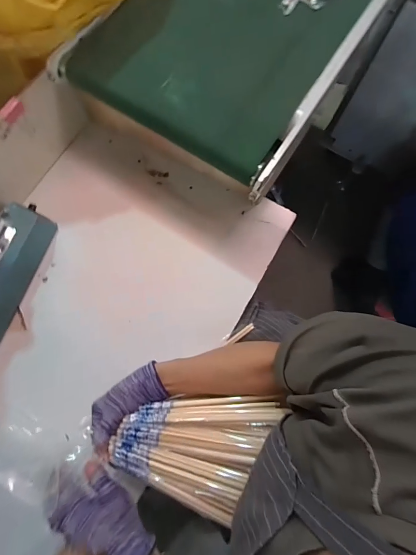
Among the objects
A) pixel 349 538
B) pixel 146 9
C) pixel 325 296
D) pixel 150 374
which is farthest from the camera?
pixel 325 296

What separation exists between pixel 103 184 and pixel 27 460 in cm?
48.8

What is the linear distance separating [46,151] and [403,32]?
806 millimetres

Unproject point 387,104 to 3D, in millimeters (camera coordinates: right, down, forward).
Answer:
(488, -472, 749)

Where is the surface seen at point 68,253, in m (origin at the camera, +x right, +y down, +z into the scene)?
(-0.275, -0.049, 0.575)

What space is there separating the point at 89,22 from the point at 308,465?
0.72 m

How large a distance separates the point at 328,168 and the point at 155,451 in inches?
42.60

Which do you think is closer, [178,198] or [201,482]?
[201,482]

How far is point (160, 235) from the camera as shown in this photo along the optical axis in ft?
1.91

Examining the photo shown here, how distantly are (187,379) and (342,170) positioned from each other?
1.00 m

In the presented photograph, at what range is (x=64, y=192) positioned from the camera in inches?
22.84

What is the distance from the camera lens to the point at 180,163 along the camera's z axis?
593mm

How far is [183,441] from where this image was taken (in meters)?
0.38

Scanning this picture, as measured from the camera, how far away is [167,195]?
1.942 ft

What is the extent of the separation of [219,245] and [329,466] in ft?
1.34

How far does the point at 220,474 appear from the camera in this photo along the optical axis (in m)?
0.36

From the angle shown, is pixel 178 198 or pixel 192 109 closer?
pixel 192 109

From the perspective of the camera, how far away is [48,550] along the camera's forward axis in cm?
45.4

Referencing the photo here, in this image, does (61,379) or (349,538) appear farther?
(61,379)

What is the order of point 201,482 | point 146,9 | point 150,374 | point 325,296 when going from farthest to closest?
point 325,296 → point 146,9 → point 150,374 → point 201,482

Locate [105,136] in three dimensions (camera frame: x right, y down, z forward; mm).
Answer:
(-219, -303, 604)

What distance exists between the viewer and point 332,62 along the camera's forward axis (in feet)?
1.51

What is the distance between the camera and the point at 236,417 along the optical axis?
1.314 ft
